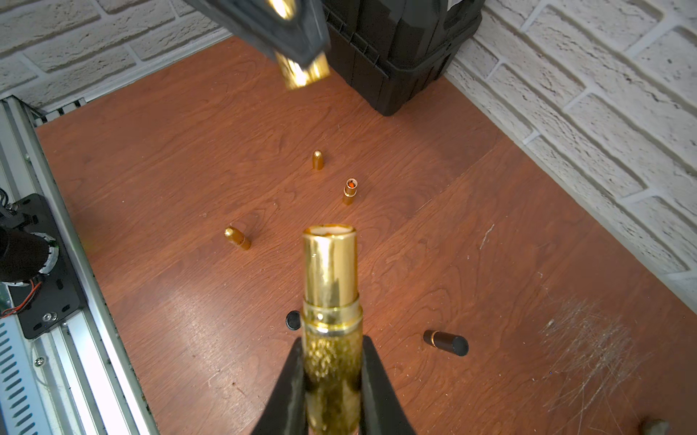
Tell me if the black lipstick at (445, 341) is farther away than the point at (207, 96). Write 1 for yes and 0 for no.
0
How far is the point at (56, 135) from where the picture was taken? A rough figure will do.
About 42 cm
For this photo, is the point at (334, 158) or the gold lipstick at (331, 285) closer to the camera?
The gold lipstick at (331, 285)
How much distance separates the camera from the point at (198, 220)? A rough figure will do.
About 39 cm
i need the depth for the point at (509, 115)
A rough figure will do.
About 49 cm
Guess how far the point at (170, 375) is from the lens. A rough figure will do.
About 32 cm
